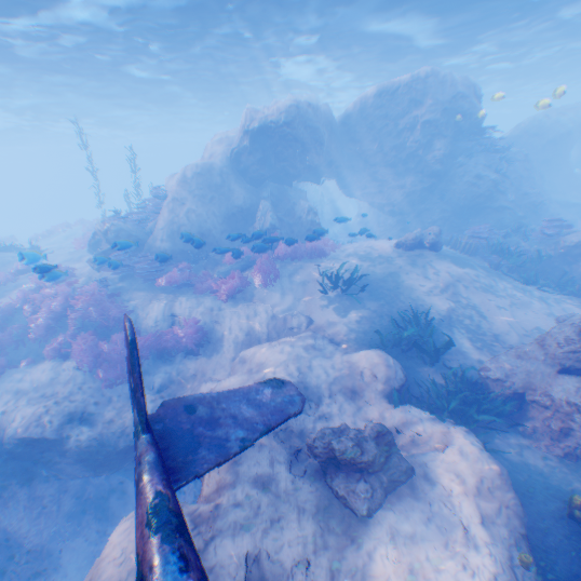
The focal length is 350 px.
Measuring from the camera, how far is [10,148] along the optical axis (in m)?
58.0

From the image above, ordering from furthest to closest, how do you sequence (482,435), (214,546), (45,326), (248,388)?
(45,326) > (482,435) > (248,388) > (214,546)

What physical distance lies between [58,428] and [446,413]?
10.2 metres

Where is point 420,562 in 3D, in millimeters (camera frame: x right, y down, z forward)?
(1694, 3564, 4401)

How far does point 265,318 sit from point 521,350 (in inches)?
291

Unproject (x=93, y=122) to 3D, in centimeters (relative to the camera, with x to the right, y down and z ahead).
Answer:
(-2361, -1988, 4131)

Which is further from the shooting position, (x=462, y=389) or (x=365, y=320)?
(x=365, y=320)

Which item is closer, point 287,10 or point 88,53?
point 287,10

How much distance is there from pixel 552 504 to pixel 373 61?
29.3m

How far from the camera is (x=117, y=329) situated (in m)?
13.1

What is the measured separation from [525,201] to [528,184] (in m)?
2.22

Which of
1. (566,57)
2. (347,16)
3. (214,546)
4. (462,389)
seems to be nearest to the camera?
(214,546)

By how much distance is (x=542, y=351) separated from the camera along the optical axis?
8107mm

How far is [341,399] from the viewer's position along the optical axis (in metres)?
8.24

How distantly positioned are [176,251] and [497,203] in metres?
17.0

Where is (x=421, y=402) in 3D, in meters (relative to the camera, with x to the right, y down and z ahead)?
(3.16, 2.74, 8.41)

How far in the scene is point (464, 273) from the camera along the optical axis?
13.3 meters

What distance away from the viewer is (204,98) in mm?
34193

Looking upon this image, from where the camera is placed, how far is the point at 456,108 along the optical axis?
19.3 m

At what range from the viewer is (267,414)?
543cm

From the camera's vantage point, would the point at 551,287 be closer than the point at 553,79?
Yes

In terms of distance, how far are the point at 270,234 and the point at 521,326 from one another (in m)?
10.5

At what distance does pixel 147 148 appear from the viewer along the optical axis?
7673cm
